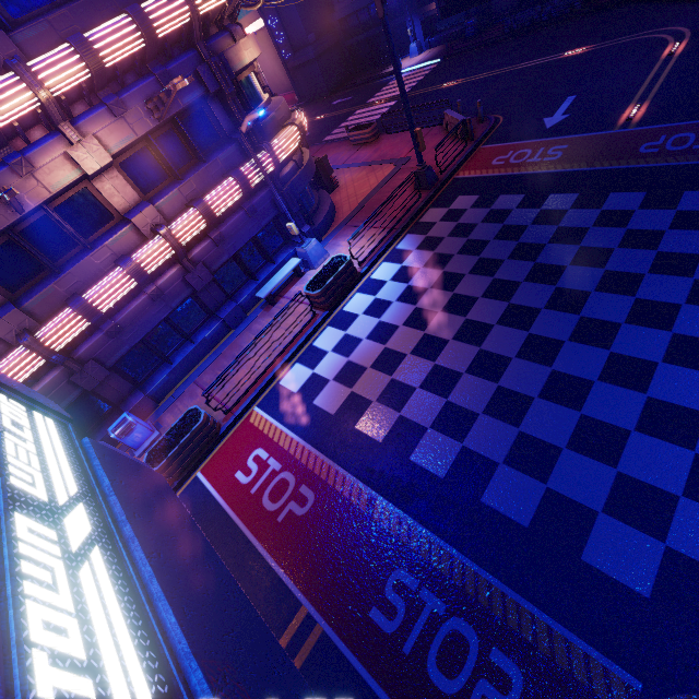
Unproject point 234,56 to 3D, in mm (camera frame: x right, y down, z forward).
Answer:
(-4095, -10423, 12422)

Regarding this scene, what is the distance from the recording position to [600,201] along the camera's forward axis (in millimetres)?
11422

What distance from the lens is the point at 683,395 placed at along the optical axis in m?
6.99

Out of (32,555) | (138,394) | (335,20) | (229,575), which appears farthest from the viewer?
(335,20)

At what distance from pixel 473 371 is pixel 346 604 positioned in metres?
6.06

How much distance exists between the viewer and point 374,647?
21.1 ft

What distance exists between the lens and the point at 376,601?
6.86 metres

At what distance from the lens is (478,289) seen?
1107 cm

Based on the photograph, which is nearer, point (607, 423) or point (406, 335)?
point (607, 423)

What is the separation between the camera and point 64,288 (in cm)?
1081

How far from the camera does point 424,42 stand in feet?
109

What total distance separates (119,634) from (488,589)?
687 centimetres

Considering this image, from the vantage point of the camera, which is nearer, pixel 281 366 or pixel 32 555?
pixel 32 555

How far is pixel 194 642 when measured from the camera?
4.60 feet

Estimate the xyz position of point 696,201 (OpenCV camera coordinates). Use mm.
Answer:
(9806, -4185, 9883)

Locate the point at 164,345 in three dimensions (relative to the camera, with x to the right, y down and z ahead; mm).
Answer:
(-7445, -154, 14055)

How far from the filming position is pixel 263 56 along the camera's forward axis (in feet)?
140

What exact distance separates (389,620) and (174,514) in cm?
604

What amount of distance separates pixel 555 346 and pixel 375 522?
6127mm

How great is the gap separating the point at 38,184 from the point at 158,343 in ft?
20.1

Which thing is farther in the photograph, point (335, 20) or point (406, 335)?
point (335, 20)

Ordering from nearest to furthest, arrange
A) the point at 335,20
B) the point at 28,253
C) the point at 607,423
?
the point at 607,423 → the point at 28,253 → the point at 335,20

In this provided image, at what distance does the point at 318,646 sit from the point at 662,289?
11.1 metres
